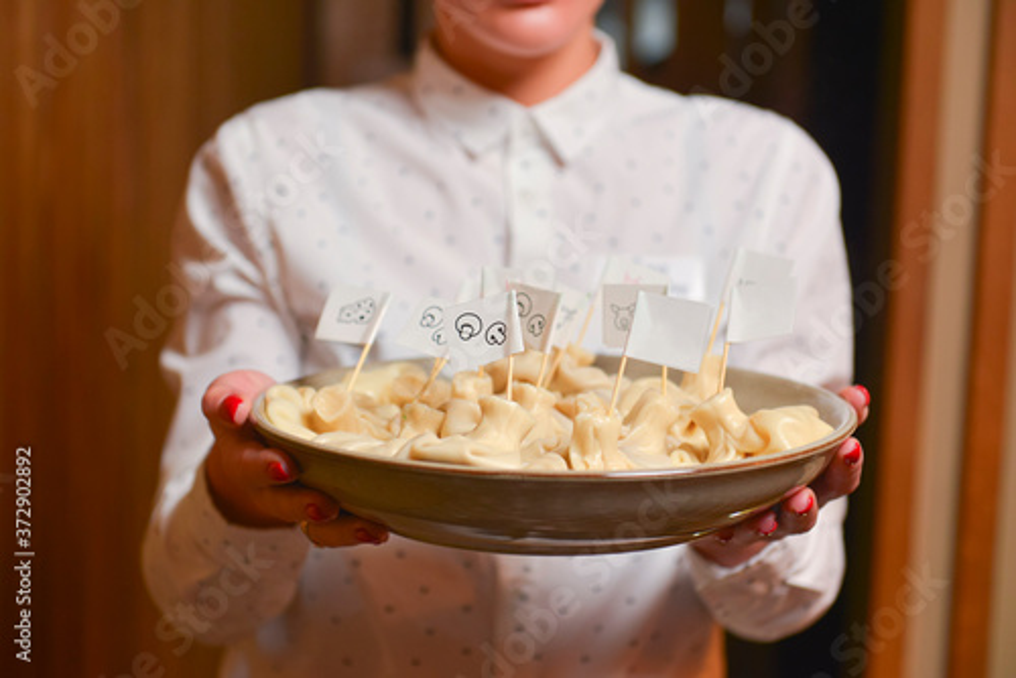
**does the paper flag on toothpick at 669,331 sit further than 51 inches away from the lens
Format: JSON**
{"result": false}

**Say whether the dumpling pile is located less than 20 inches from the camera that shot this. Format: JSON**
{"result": false}

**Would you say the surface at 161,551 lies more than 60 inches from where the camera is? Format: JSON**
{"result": false}

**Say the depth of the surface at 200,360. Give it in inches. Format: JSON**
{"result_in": 40.1}

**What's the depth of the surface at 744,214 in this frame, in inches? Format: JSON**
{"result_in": 42.8}

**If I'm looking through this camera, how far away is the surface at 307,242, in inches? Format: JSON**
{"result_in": 40.7}

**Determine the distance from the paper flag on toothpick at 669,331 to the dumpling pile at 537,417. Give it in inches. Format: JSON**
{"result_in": 3.5}

